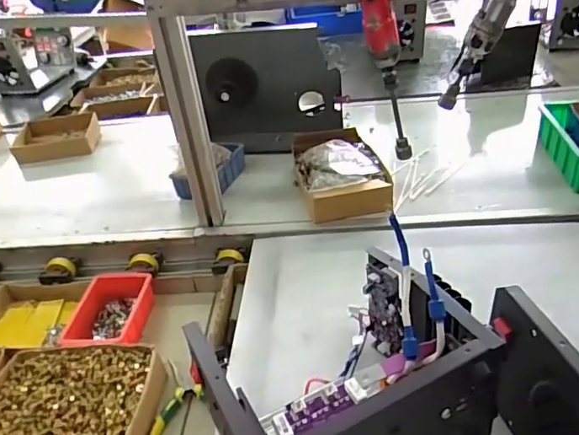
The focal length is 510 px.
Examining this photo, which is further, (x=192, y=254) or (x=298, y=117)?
(x=298, y=117)

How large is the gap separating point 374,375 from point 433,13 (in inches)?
71.30

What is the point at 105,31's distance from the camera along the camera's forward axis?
8.633ft

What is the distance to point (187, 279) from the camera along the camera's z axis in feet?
2.759

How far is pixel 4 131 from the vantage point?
52.79 inches

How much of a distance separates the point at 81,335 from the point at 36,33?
1287 mm

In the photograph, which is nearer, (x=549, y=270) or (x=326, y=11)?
(x=549, y=270)

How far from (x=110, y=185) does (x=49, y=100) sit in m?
0.607

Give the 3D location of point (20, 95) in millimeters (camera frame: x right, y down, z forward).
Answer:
(-789, -357, 1522)

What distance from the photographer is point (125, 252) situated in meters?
0.873

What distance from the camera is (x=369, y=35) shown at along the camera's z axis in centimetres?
64.5

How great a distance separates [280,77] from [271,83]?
0.029 metres

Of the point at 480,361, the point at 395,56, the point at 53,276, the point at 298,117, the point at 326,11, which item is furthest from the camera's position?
the point at 326,11

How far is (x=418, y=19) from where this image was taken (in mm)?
1352

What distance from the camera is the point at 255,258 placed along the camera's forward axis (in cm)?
80.4

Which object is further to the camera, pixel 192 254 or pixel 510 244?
pixel 192 254

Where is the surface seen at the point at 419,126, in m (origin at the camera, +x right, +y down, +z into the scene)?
(0.335, -0.233, 1.293)

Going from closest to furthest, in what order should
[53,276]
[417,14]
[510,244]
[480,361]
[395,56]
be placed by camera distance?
1. [480,361]
2. [395,56]
3. [510,244]
4. [53,276]
5. [417,14]

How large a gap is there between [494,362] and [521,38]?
3.456 feet

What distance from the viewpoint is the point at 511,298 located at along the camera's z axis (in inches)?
18.23

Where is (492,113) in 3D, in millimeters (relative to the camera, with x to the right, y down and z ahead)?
(541, -276, 1329)

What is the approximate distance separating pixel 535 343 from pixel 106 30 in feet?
8.870

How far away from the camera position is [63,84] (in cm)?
157.4
